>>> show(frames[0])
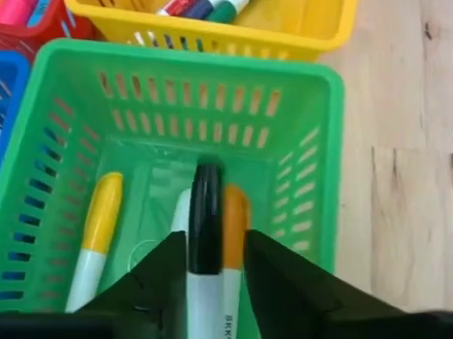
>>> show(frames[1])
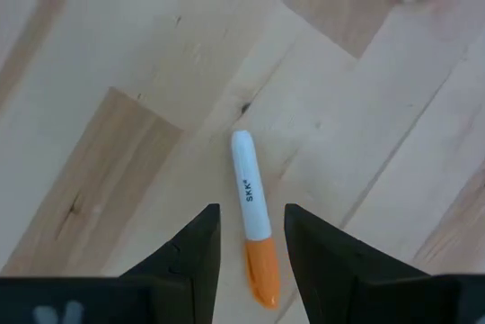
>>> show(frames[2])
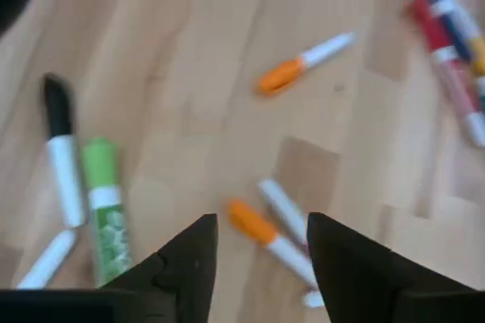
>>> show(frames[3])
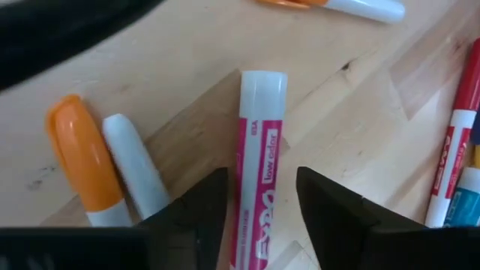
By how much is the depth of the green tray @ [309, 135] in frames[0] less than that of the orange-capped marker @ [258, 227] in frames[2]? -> 68mm.
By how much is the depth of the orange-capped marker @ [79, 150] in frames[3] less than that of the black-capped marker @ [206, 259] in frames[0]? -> 54mm.
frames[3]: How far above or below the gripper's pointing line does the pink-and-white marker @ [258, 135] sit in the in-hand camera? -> 28mm up.
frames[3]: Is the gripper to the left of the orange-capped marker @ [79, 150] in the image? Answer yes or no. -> No.
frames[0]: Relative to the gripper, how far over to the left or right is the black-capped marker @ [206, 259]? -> 3mm to the left.
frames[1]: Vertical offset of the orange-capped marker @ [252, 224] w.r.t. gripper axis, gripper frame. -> 19mm down.
